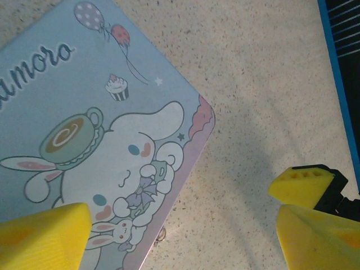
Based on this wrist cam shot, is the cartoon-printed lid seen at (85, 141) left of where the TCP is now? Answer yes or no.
yes

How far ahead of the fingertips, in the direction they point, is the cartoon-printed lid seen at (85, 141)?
3.8 cm

